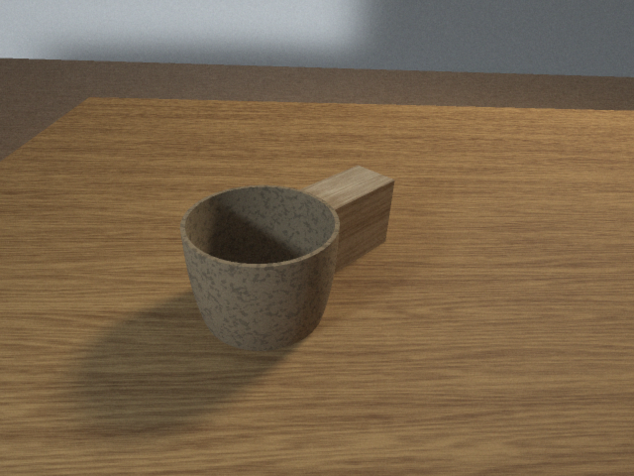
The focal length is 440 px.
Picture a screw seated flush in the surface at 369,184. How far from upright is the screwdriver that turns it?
Around 1°.
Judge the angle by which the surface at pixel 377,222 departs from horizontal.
Around 90°.
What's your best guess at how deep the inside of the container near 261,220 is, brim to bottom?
Around 9 centimeters.
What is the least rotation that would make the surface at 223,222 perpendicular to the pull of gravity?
Around 88°.
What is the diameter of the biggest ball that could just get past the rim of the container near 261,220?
Around 12 centimeters.
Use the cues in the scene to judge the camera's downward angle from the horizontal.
Around 33°.
